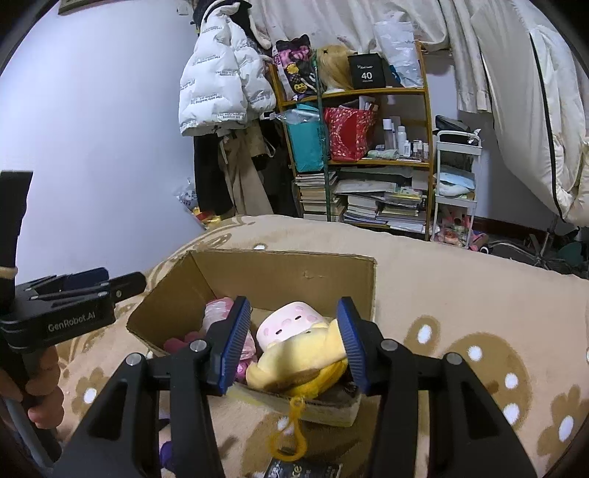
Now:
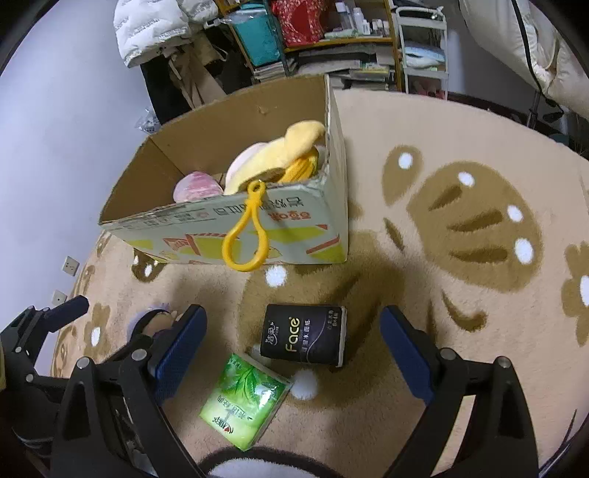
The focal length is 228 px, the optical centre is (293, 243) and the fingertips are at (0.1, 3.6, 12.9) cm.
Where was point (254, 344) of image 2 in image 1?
[255, 473]
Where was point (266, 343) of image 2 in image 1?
[269, 477]
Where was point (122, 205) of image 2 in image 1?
[151, 316]
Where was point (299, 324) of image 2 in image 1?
[301, 471]
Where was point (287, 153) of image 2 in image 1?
[327, 359]
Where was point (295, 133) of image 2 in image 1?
[335, 339]
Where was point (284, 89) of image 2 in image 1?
[331, 263]
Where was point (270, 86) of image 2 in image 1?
[320, 257]
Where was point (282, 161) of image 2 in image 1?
[319, 364]
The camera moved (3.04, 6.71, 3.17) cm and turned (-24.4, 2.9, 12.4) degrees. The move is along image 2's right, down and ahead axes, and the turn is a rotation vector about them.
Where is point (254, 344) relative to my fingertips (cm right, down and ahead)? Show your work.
Match in image 1: (255, 473)
Lens distortion: too large to triangulate
Depth ≈ 18.7 cm
Right of the camera ≈ -3.5 cm
Down from the camera ≈ 9.0 cm
From the fingertips = (right, down, depth) − fingertips = (-3.5, 9.0, 18.7) − (0.1, 3.6, 12.9) = (-3.6, 5.4, 5.8) cm
Between the fingers? no
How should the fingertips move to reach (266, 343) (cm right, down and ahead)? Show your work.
Match in image 1: (269, 477)
Lens distortion: too large to triangulate
Depth ≈ 16.7 cm
Right of the camera ≈ -2.2 cm
Down from the camera ≈ 7.9 cm
From the fingertips = (right, down, depth) − fingertips = (-2.2, 7.9, 16.7) − (0.1, 3.6, 12.9) = (-2.3, 4.3, 3.8) cm
Between the fingers? no
